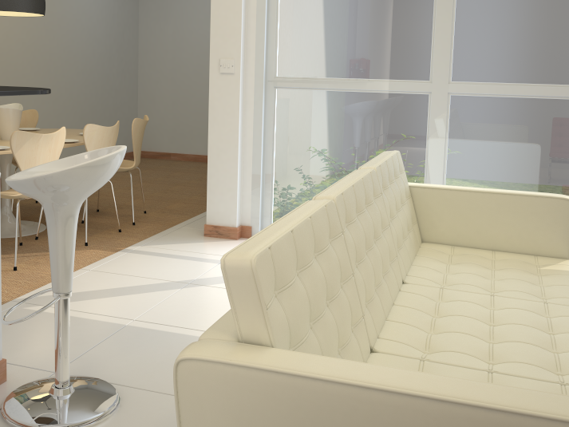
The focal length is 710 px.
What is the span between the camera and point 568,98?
483 cm

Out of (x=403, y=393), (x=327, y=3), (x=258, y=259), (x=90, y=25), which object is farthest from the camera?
(x=90, y=25)

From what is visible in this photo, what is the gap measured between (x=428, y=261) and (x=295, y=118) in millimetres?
2313

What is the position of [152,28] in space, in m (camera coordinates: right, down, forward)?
(-1.91, -2.66, 9.92)

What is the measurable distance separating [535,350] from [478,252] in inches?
50.1

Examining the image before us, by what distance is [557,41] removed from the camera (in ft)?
15.7

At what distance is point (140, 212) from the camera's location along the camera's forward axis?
6.44 metres

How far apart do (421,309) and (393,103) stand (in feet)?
8.94

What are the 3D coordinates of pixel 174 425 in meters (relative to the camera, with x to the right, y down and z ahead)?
(-0.41, 0.78, 2.68)

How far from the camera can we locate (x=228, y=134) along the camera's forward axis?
5.41 m

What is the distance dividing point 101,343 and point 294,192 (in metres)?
2.44

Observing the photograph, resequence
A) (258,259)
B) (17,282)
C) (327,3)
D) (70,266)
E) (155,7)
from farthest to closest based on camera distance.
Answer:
(155,7) > (327,3) > (17,282) > (70,266) > (258,259)

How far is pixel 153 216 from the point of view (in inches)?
248

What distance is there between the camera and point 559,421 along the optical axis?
4.13 ft

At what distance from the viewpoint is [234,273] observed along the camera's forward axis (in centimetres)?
150

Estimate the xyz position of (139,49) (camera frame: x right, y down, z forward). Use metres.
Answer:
(-2.11, -2.39, 10.04)

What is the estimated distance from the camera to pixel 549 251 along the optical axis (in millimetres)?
3586

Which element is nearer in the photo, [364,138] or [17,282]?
[17,282]

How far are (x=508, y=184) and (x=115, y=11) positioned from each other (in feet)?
20.6

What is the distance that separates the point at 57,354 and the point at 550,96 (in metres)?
3.68

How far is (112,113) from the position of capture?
376 inches

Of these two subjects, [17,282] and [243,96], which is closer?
[17,282]

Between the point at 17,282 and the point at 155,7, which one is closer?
the point at 17,282
